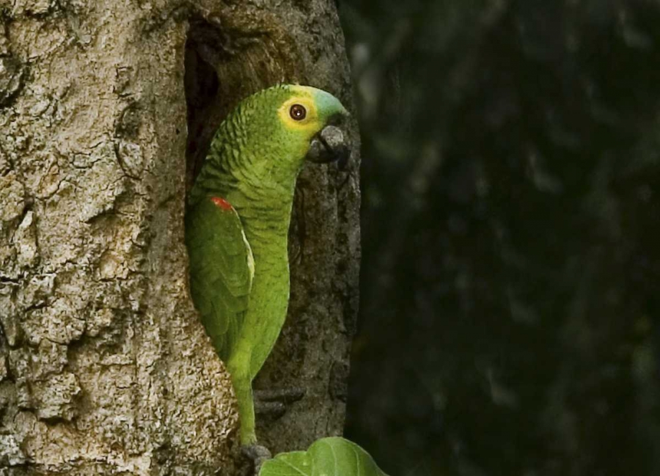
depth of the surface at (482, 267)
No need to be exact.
58 in

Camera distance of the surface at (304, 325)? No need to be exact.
47 in

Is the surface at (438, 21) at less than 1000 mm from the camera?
no

